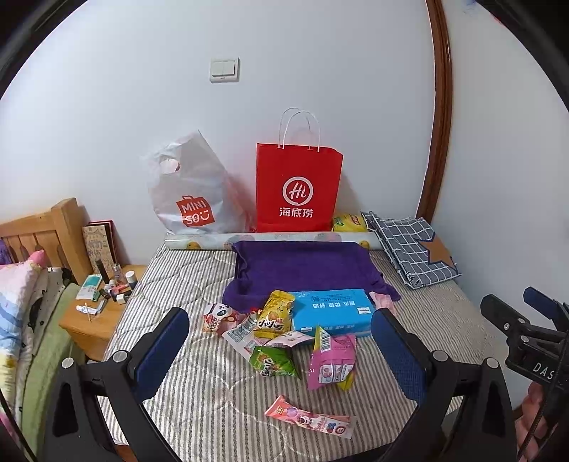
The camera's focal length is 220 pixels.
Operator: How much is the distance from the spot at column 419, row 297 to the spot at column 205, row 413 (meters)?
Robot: 0.524 m
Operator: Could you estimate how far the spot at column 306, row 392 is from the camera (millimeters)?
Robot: 275 mm
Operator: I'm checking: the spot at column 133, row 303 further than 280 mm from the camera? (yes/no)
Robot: yes
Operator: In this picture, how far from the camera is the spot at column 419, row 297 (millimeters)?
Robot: 461 mm
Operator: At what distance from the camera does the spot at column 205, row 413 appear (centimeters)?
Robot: 22.9 cm
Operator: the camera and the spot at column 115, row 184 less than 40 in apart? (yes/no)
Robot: yes
